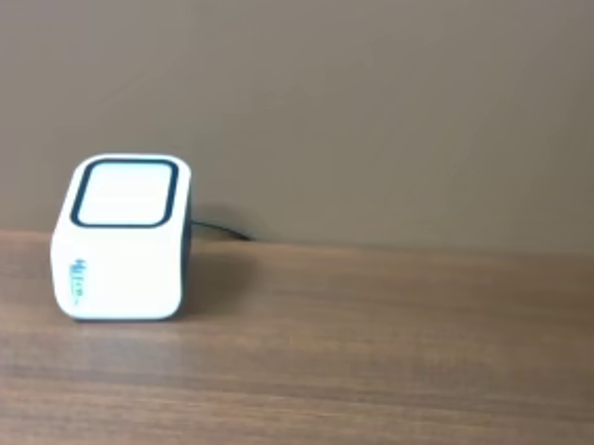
**Question:** With fingers that open to 3.8 cm, is the white scanner @ (120, 234) too wide for the gripper to close around it?
A: Yes B: No
**Answer:** A

**Question:** Right or left? Which way must the white scanner @ (120, 234) be moved for it to appear horizontally centred in the photo?
A: right B: left
**Answer:** A

